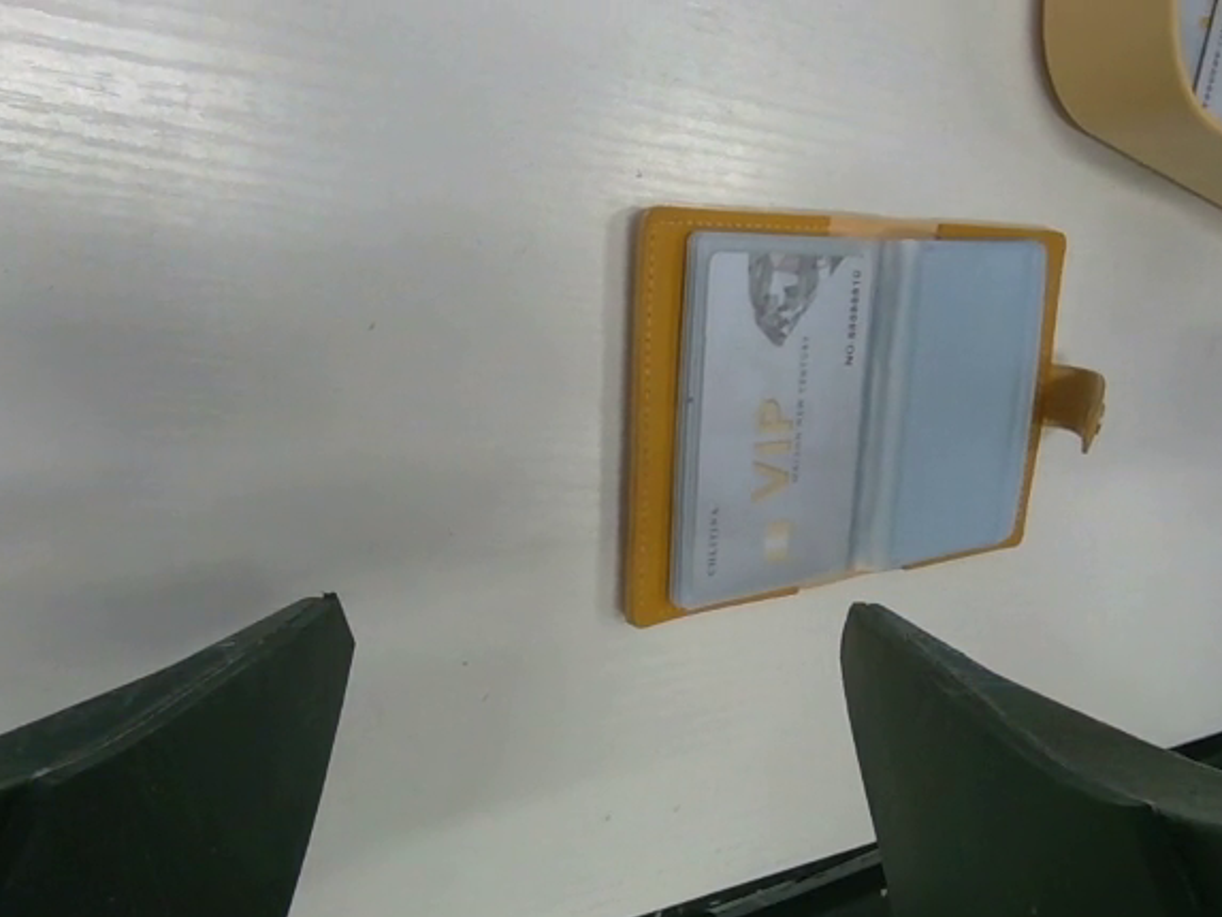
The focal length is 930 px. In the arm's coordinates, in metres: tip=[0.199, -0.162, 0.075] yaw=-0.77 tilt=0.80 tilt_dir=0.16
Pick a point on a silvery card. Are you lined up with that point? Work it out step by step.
Silvery card: at (781, 286)
Going straight down, the gripper lands at: (444, 515)
Offset right in the picture ~ 0.086 m
Offset up in the picture ~ 0.048 m
Picture right, in the arm's axes = (cos(yaw), sin(yaw)) = (cos(-0.77), sin(-0.77)) = (0.718, -0.696)
Picture up, in the arm's axes = (-sin(yaw), cos(yaw)) = (0.696, 0.718)
Move = offset right * picture right + offset up * picture up = 0.086 * (0.718, -0.696) + 0.048 * (0.696, 0.718) = (0.095, -0.025) m
New position = tip + move = (0.199, -0.162) + (0.095, -0.025) = (0.294, -0.187) m
Distance to move = sqrt(0.095**2 + (-0.025)**2) = 0.098 m
Lined up (within 0.02 m)? 0.098 >= 0.02, so no
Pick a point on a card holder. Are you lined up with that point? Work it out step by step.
Card holder: at (849, 389)
Going straight down, the gripper lands at: (444, 515)
Offset right in the picture ~ 0.111 m
Offset up in the picture ~ 0.022 m
Picture right, in the arm's axes = (cos(yaw), sin(yaw)) = (cos(-0.77), sin(-0.77)) = (0.718, -0.696)
Picture up, in the arm's axes = (-sin(yaw), cos(yaw)) = (0.696, 0.718)
Move = offset right * picture right + offset up * picture up = 0.111 * (0.718, -0.696) + 0.022 * (0.696, 0.718) = (0.095, -0.061) m
New position = tip + move = (0.199, -0.162) + (0.095, -0.061) = (0.294, -0.223) m
Distance to move = sqrt(0.095**2 + (-0.061)**2) = 0.113 m
Lined up (within 0.02 m)? 0.113 >= 0.02, so no
